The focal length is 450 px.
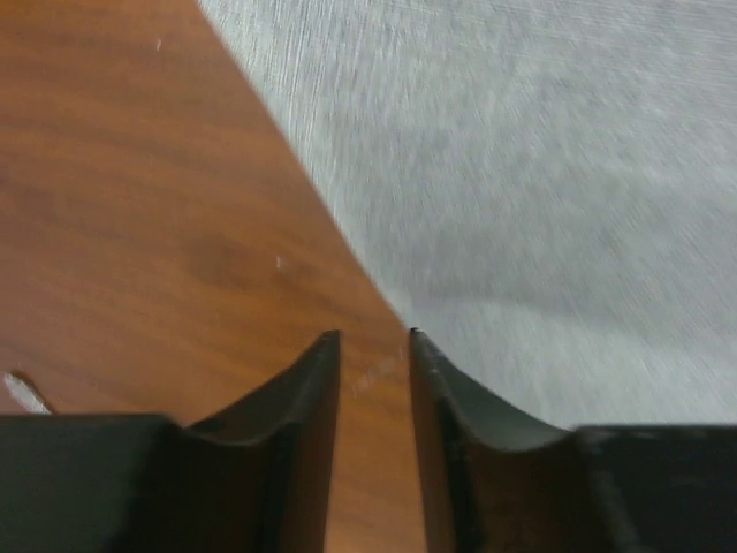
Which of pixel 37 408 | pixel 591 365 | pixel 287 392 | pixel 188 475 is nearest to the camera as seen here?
pixel 188 475

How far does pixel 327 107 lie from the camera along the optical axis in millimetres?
156

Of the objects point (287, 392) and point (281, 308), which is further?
point (281, 308)

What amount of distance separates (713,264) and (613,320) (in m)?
0.035

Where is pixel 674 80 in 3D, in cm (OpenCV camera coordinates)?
(8.0, -5.5, 12.0)

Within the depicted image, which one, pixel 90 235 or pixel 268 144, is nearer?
pixel 268 144

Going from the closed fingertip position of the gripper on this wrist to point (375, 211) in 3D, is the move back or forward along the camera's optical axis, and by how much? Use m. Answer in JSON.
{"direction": "forward", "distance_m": 0.022}

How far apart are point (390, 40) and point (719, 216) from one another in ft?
0.366

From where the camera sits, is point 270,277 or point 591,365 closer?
point 591,365

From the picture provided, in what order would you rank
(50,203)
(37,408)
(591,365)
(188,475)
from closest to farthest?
1. (188,475)
2. (591,365)
3. (50,203)
4. (37,408)

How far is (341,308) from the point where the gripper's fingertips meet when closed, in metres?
0.053

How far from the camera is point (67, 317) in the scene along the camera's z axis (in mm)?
281

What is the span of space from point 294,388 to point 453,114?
10.0cm

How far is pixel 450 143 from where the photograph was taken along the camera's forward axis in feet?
0.488

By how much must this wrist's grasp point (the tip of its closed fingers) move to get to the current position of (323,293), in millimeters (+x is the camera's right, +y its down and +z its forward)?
(-23, -14, 50)

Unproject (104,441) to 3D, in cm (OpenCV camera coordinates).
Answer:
(-2.0, 1.2, 3.3)

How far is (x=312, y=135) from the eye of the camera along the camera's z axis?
163 millimetres

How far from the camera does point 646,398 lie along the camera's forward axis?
16.8cm

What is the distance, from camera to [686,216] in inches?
5.32

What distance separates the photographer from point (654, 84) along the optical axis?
122 mm

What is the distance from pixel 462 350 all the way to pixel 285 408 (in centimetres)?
11.6

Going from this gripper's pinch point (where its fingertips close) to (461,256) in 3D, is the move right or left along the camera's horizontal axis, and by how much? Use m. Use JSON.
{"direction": "right", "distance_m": 0.032}

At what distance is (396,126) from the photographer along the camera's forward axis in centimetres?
15.2

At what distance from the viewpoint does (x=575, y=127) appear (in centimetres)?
13.4

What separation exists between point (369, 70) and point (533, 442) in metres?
0.136

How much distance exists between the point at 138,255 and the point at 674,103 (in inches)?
9.16

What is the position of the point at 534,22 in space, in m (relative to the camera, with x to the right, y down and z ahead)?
(0.044, -0.073, 0.125)
